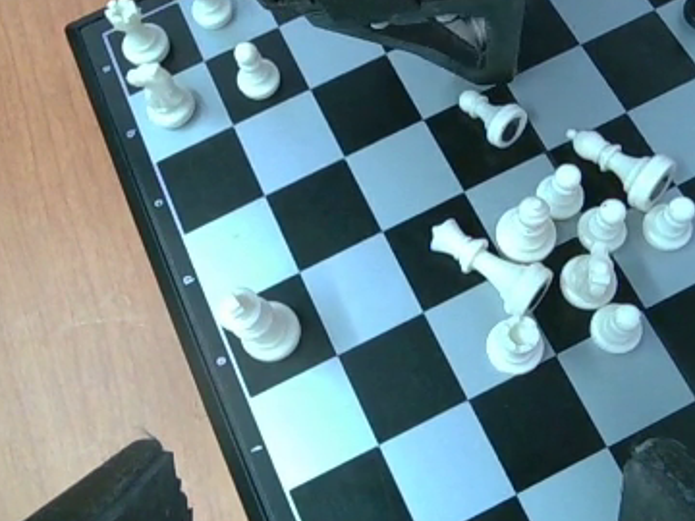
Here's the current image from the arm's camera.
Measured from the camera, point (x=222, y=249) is 26.8 centimeters away.
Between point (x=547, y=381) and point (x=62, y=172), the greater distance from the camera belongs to point (x=62, y=172).
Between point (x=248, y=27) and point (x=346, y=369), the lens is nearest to point (x=346, y=369).
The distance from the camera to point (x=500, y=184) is 25.9 centimeters.
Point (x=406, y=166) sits 26.6 centimeters from the camera.
